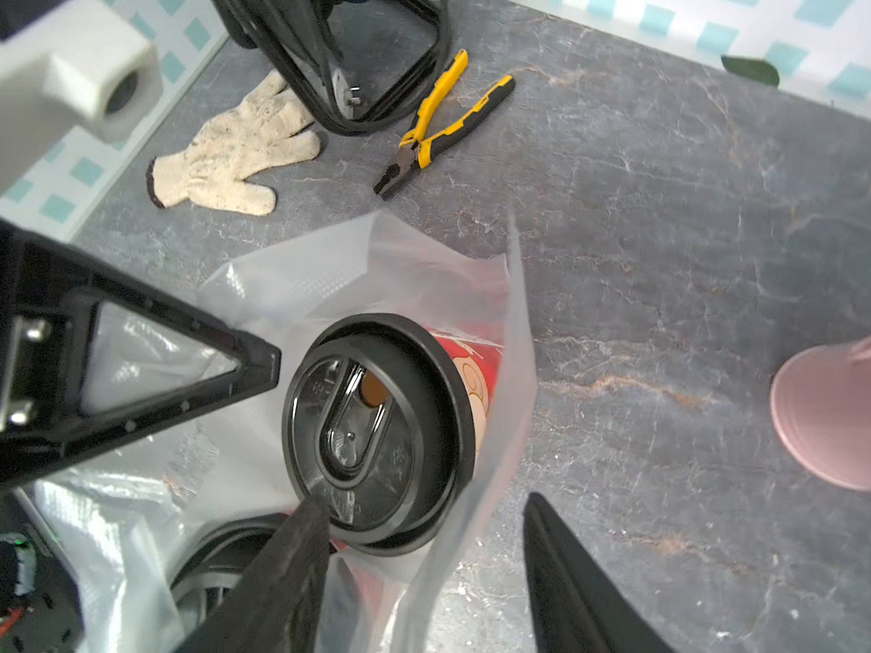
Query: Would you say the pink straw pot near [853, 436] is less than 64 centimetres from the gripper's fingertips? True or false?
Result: true
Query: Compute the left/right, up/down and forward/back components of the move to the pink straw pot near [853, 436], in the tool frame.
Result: right: 24.8 centimetres, then down: 6.6 centimetres, then forward: 10.1 centimetres
